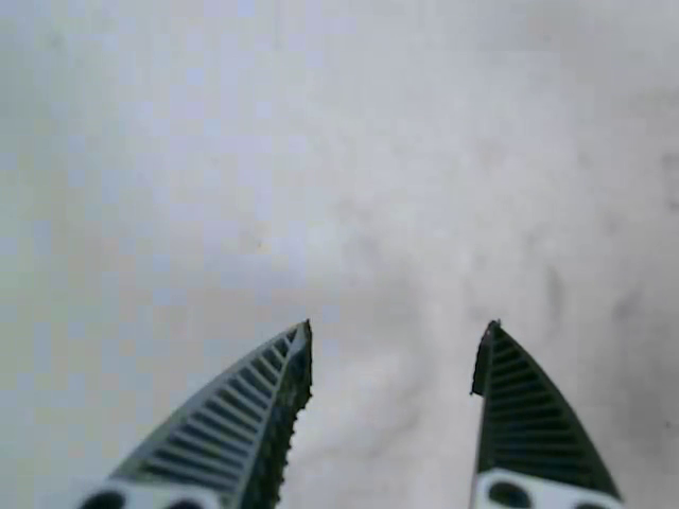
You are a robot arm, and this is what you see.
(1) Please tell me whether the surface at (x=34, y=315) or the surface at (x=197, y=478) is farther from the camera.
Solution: surface at (x=34, y=315)
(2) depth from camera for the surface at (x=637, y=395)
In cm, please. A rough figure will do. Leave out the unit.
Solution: 14
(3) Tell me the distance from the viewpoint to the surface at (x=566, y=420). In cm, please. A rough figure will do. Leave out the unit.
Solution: 10
